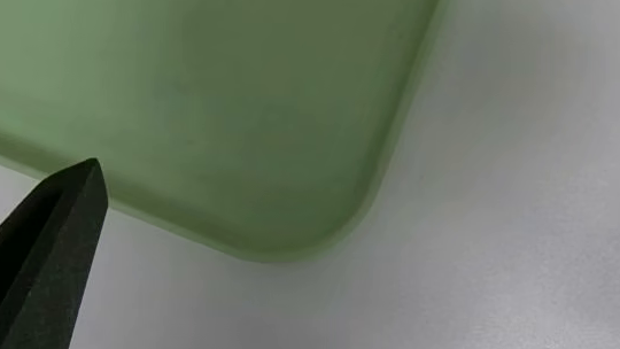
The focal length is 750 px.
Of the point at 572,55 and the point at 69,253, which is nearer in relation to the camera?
the point at 69,253

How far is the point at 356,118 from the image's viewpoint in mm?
231

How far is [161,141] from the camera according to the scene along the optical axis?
24.1 centimetres

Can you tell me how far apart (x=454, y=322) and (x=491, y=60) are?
81 millimetres

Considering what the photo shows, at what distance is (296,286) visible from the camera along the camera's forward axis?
0.239 m

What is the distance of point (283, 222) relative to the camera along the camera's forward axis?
0.777 ft

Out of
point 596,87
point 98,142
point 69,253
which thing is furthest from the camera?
point 98,142

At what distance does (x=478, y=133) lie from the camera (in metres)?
0.227

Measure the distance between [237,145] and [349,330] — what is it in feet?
0.227

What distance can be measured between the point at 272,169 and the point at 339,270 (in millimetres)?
38

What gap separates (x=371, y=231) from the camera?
0.767 feet

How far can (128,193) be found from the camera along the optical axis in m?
0.244

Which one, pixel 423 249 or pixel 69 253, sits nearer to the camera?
pixel 69 253

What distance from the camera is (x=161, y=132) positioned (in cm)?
24.1

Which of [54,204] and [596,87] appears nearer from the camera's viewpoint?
[54,204]

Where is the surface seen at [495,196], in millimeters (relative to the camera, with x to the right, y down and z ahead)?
(57, 7, 227)

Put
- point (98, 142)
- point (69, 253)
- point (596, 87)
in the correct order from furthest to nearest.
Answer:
point (98, 142), point (596, 87), point (69, 253)

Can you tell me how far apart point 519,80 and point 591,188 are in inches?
1.54

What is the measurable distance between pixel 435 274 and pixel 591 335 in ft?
0.169

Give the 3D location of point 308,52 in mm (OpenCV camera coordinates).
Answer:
(0, -37, 232)

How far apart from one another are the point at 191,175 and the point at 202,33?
0.146 feet

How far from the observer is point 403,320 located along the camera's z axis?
0.768ft

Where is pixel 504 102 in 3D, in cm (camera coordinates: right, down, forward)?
(5.9, -2.1, 22.5)
